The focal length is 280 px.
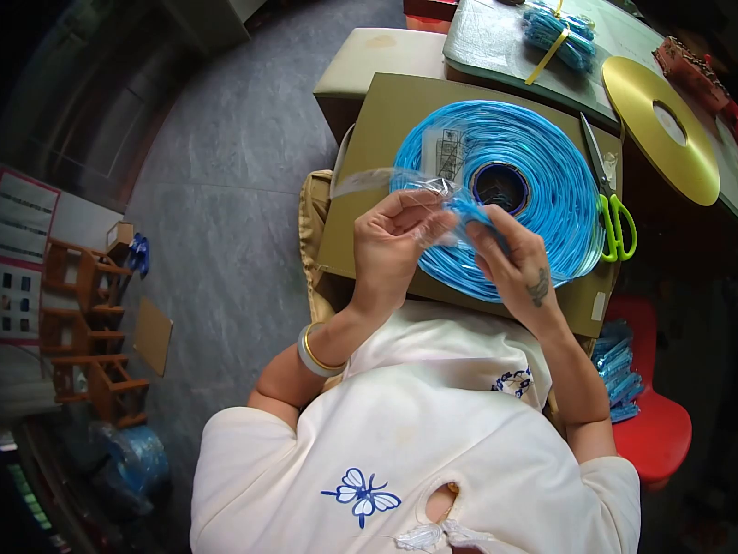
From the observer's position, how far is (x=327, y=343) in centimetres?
26.2

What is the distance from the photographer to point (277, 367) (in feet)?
0.972

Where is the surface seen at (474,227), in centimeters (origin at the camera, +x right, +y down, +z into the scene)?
(8.9, -4.3, 22.7)

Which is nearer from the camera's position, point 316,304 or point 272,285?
point 316,304

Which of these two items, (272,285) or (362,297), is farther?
(272,285)

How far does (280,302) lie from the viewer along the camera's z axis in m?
1.006

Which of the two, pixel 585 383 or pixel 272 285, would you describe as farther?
pixel 272 285

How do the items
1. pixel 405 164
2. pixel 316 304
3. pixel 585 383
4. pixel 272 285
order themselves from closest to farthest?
pixel 585 383 → pixel 405 164 → pixel 316 304 → pixel 272 285

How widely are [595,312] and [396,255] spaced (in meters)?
0.342

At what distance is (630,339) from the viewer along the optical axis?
0.433m

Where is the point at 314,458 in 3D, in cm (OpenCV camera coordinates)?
(-4.3, 13.0, 17.3)

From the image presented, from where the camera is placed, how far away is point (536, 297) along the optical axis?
20.0 centimetres

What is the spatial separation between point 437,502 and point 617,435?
0.597m

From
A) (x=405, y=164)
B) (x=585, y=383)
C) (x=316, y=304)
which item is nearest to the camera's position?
(x=585, y=383)

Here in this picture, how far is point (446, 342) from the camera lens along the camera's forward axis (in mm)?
334

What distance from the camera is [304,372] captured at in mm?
287

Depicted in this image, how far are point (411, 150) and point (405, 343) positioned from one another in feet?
0.833

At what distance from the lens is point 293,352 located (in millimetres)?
288

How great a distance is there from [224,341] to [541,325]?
1151 mm

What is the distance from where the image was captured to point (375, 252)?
0.226 m

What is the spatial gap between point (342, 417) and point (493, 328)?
24.1 cm

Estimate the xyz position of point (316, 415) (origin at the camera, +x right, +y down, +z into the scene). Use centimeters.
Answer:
(-5.1, 12.7, 23.6)

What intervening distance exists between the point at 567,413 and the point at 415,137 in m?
0.416
